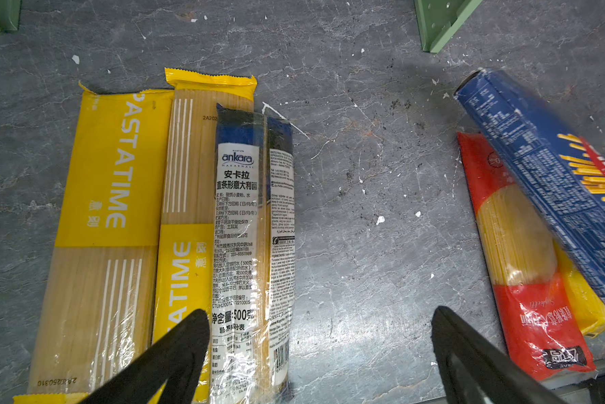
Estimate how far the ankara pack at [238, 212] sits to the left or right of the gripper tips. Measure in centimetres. About 7.6cm left, I think.
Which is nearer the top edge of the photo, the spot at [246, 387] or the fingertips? The fingertips are nearer the top of the photo than the spot at [246, 387].
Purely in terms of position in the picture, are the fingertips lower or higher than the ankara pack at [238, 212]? In the picture, the fingertips appear lower than the ankara pack at [238, 212].
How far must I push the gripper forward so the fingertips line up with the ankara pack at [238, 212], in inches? 4.6in ahead.
